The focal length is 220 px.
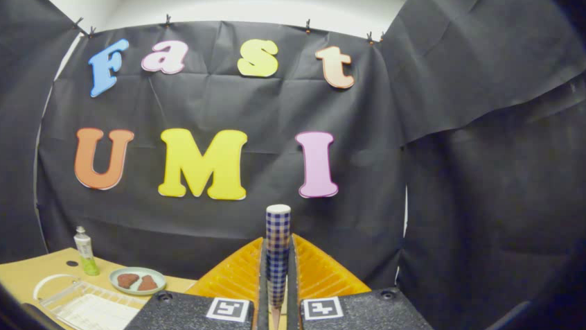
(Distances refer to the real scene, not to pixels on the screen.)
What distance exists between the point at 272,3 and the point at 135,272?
169.9 cm

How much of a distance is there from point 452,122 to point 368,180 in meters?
0.455

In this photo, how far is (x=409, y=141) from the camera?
889mm

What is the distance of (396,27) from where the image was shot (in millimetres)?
830

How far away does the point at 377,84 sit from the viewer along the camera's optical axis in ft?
3.330

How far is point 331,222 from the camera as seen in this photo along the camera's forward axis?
2.854 feet

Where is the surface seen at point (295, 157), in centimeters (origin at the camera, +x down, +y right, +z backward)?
(-3.3, 1.0, -88.4)

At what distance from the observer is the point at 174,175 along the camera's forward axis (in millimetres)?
764

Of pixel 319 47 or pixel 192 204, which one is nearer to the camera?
pixel 192 204

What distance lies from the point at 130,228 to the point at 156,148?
0.391 meters

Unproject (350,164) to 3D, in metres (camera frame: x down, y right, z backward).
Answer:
(0.001, 0.243, -0.931)

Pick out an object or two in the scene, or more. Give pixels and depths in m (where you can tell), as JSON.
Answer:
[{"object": "white wire dish rack", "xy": [87, 310]}, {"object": "small green-capped tube", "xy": [86, 251]}, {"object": "orange ribbed basket", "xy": [317, 273]}, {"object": "table", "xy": [29, 279]}, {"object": "spoon", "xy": [278, 233]}, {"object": "pale green plate", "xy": [138, 280], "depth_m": 0.514}]

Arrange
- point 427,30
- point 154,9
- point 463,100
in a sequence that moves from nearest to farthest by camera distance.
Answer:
point 463,100, point 427,30, point 154,9

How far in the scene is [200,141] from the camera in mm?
810

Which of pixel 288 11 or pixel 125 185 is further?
pixel 288 11

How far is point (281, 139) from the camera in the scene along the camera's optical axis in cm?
89.2

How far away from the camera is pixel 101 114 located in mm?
688

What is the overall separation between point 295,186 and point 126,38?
4.087 ft
